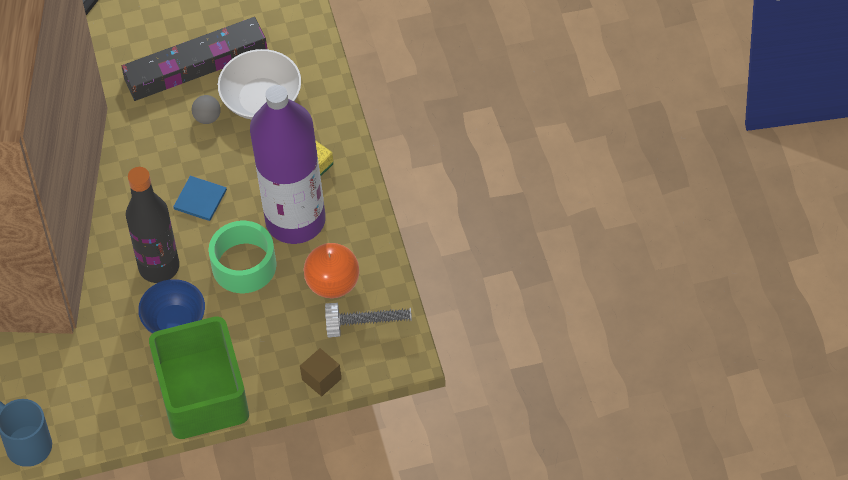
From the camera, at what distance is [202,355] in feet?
14.213

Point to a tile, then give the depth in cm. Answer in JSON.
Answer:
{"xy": [200, 198], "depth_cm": 447.1}

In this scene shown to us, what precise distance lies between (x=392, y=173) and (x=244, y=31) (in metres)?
0.742

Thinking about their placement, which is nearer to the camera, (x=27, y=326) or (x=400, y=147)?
(x=27, y=326)

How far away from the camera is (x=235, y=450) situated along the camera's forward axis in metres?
4.999

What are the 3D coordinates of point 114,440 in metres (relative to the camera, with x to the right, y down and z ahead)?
(-0.430, 0.278, 4.268)

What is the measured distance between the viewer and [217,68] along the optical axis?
459.8 centimetres

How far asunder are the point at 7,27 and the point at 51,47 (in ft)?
0.304

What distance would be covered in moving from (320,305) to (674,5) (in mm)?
1325

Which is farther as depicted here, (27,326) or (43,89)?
(27,326)

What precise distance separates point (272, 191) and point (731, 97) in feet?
4.150

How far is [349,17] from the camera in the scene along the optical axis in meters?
5.463

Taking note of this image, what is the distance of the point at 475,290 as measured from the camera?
202.44 inches

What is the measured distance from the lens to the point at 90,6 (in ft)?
15.314

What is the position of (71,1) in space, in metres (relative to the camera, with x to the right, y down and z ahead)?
(-0.490, -0.331, 4.271)

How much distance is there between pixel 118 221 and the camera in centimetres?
446.5

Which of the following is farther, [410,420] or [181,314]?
[410,420]

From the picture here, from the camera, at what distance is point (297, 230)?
440.0cm
